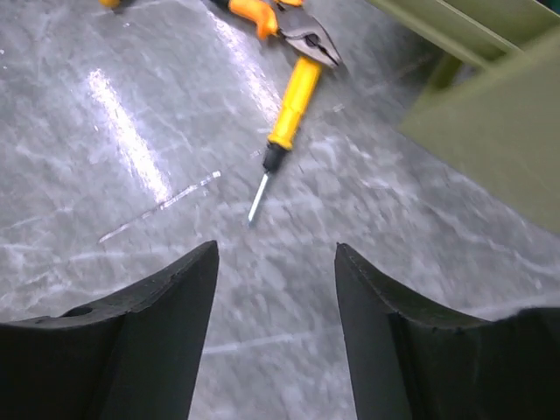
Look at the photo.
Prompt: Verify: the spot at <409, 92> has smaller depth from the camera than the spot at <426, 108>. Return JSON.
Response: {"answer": false}

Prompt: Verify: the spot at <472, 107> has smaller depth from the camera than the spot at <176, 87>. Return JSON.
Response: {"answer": true}

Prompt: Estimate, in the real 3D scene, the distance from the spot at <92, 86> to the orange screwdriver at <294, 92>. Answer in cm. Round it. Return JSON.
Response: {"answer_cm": 15}

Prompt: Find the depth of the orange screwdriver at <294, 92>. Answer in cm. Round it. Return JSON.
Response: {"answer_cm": 24}

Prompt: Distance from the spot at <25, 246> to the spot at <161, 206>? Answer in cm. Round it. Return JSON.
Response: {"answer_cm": 10}

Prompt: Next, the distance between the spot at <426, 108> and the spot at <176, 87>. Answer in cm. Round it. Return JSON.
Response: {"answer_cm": 17}

